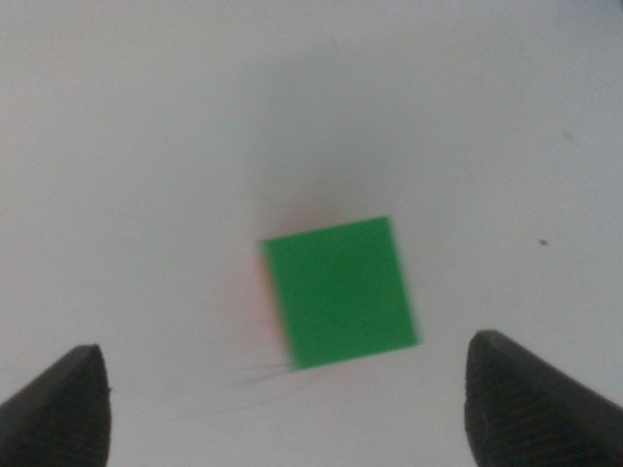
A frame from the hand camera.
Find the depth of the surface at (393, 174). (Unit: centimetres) 32.6 centimeters
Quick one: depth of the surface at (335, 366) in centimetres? 31.0 centimeters
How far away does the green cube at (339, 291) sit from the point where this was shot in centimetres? 20.0 centimeters
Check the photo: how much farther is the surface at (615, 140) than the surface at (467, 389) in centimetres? 21.7 centimeters
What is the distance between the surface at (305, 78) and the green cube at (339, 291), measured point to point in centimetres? 16.5 centimeters
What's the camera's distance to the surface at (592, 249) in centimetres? 32.9 centimeters
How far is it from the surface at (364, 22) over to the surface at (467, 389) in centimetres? 26.0 centimeters
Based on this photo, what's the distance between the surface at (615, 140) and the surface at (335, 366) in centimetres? 19.9 centimeters
